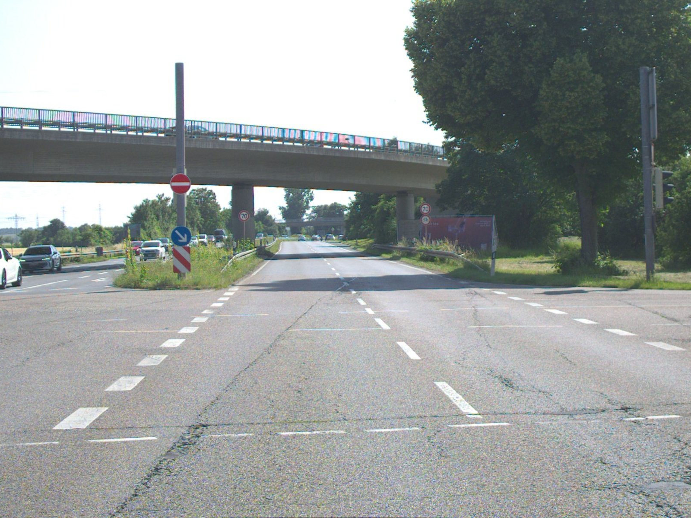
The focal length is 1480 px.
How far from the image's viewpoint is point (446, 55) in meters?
53.7

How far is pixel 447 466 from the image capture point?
9846mm

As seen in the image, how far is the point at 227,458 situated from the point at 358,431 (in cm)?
182

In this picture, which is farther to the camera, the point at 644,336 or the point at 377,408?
the point at 644,336

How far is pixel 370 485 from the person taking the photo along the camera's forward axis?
30.0 feet

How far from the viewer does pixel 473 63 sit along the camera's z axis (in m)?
52.8

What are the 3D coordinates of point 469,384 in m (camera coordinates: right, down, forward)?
(1.27, 1.28, 15.17)

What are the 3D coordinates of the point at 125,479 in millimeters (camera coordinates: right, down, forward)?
(-1376, 1367, 9216)

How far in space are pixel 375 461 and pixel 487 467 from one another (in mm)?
761

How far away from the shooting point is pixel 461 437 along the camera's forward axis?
11.3 metres

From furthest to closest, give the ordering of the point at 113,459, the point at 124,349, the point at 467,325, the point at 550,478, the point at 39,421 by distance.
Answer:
the point at 467,325
the point at 124,349
the point at 39,421
the point at 113,459
the point at 550,478

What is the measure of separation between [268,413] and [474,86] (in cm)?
3996

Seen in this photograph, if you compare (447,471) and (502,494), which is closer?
(502,494)

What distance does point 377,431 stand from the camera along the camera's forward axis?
455 inches

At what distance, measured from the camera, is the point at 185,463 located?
9.86 meters

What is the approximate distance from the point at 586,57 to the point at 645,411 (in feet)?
129

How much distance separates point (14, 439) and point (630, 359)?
918 centimetres

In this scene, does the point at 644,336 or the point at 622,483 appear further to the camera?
the point at 644,336

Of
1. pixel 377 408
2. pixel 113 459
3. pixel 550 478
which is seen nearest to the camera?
pixel 550 478

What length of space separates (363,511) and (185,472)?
5.51 ft

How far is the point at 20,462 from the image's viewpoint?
993cm

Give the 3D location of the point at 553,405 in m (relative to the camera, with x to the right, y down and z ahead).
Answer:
(1.88, 1.31, 13.39)

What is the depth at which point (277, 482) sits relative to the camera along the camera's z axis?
29.9ft
